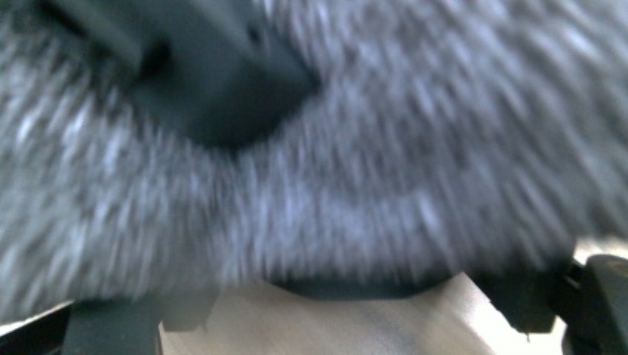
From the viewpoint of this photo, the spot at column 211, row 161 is 4.9 centimetres away.
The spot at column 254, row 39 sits 3.6 centimetres from the camera.
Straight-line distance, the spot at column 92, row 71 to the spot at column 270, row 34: 2.6 centimetres.
